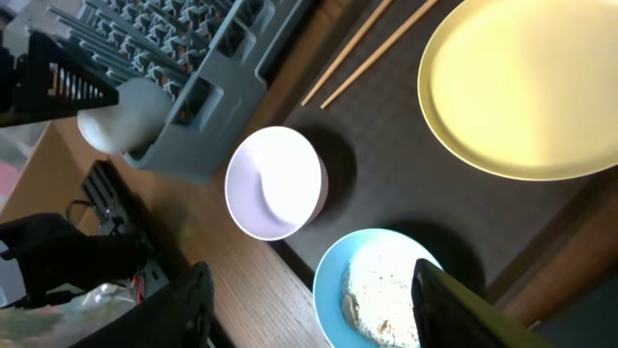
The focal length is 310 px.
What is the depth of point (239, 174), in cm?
36.3
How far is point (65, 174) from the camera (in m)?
0.634
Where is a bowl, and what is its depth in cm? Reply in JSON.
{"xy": [275, 177], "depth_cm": 37.2}
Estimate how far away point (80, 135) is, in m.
0.616
